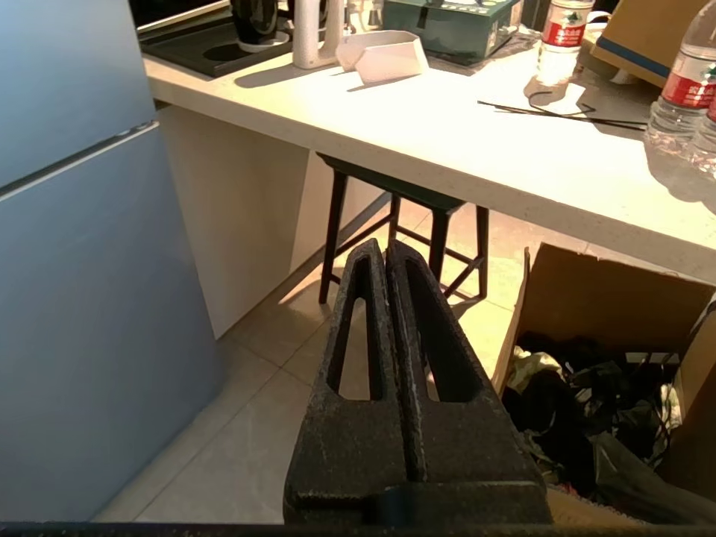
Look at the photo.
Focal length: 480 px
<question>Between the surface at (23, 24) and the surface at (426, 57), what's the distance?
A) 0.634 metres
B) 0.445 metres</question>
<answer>A)</answer>
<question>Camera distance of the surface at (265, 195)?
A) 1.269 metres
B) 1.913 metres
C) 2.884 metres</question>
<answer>A)</answer>
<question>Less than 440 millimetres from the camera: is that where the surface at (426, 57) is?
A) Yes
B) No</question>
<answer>B)</answer>
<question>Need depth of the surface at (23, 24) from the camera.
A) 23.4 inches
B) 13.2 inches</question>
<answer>A)</answer>
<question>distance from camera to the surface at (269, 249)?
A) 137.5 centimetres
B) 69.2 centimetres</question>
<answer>A)</answer>
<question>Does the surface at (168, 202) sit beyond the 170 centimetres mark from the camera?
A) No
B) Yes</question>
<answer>A)</answer>
